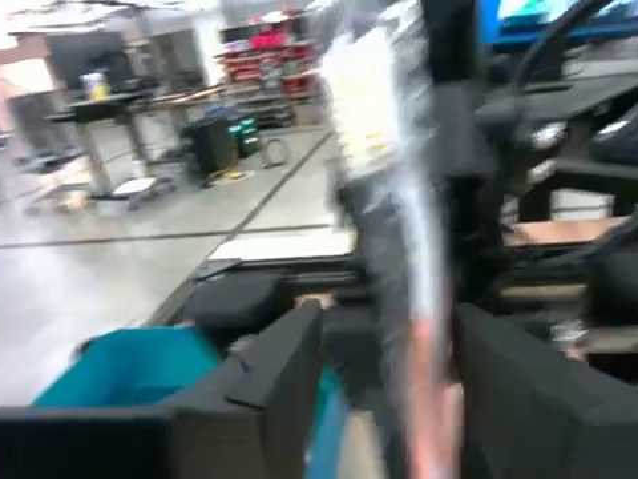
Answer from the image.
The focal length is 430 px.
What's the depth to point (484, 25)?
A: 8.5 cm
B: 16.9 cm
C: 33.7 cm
B
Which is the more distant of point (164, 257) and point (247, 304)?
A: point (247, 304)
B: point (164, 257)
B
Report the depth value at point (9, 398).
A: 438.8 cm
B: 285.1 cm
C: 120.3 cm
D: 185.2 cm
D
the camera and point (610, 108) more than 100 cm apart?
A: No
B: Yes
A
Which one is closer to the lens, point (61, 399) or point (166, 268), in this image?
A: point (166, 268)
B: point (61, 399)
B
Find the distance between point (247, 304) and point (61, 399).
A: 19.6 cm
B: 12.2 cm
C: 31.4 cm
C
